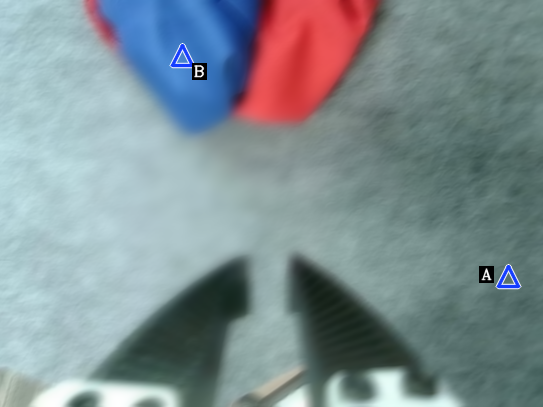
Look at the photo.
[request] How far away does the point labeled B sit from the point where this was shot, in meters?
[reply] Roughly 0.169 m from the viewpoint.
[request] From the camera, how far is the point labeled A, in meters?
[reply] It's about 0.222 m away.
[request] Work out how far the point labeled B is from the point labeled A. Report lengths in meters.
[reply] About 0.213 m apart.
